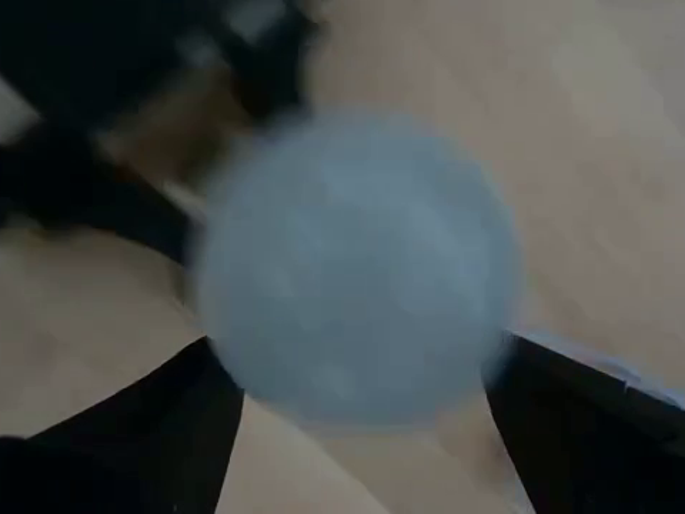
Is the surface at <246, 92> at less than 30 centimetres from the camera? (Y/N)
Y
